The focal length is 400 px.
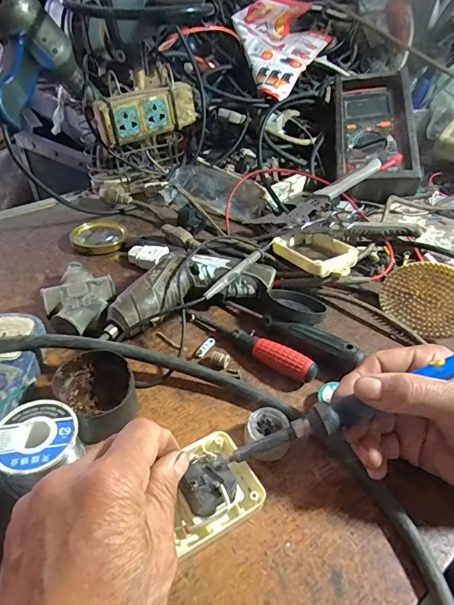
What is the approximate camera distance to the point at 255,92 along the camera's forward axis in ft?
2.067

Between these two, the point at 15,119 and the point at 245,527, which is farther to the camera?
the point at 15,119

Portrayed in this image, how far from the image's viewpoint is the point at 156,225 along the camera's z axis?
0.554 metres

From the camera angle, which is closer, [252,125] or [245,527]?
[245,527]

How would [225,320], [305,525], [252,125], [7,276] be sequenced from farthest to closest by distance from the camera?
[252,125] > [7,276] > [225,320] > [305,525]

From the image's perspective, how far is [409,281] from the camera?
1.380ft

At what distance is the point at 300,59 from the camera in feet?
2.184

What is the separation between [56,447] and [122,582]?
0.106 m

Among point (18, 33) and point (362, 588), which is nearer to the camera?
point (362, 588)

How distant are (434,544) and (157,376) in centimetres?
23.6

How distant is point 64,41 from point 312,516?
1.787 ft

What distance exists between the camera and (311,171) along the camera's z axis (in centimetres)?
58.9

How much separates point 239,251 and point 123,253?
141 millimetres

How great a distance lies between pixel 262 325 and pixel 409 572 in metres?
0.220

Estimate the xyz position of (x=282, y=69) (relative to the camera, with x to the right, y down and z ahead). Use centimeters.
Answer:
(8.6, -35.9, 62.4)

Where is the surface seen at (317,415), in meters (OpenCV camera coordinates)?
(0.059, 0.074, 0.264)

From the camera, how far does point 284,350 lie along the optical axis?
14.17 inches

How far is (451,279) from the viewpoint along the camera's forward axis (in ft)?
1.314

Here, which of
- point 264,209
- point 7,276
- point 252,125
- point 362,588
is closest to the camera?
point 362,588

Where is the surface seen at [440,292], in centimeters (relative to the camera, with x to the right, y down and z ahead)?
(21.4, -1.0, 40.6)

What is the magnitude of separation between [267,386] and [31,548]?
0.215 meters

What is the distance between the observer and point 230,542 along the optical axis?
0.259 meters

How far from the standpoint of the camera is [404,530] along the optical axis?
0.260 m
